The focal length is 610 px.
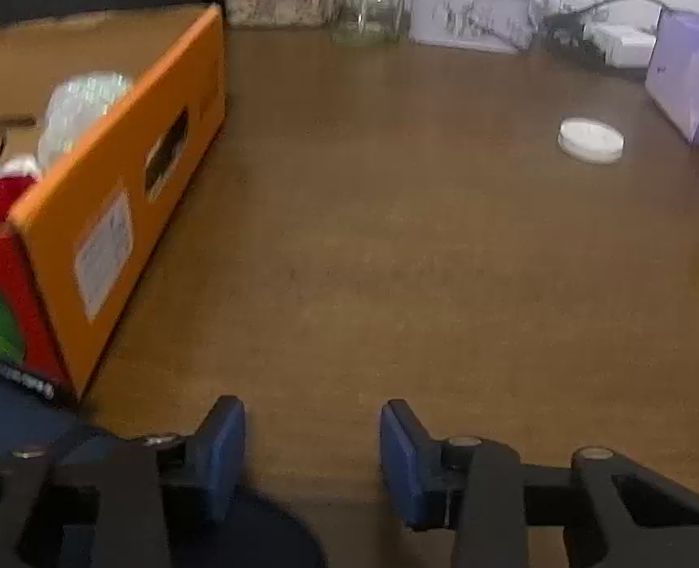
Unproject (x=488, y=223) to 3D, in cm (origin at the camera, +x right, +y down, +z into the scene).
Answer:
(6.4, -2.7, 27.3)

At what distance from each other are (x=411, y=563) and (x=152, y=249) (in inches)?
6.71

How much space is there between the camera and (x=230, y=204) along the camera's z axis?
0.281 meters

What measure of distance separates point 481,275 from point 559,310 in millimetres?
36

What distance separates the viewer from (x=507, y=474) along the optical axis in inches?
3.41

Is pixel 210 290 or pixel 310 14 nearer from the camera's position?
pixel 210 290

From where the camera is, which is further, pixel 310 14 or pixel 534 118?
pixel 310 14

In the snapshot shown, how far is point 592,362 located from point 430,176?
0.139 metres

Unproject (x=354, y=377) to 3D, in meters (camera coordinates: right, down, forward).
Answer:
(0.002, 0.031, 0.200)

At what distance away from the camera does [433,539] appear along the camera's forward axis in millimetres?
153

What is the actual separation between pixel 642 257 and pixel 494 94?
19.3 centimetres

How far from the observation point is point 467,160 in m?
0.323

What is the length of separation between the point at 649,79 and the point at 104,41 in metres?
0.397

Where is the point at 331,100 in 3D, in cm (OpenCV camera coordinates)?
(-1.1, -12.0, 38.4)

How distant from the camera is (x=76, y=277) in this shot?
0.173 meters

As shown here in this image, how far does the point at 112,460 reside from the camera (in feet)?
0.280

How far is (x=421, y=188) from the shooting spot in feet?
0.974

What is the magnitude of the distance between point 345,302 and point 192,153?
11.8 cm

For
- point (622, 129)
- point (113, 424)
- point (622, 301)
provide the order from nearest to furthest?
1. point (113, 424)
2. point (622, 301)
3. point (622, 129)

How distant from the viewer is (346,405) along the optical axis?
0.190 m

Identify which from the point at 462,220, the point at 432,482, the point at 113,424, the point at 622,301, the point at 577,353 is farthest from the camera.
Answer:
the point at 462,220

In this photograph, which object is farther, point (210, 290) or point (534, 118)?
point (534, 118)

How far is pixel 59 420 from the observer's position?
130mm
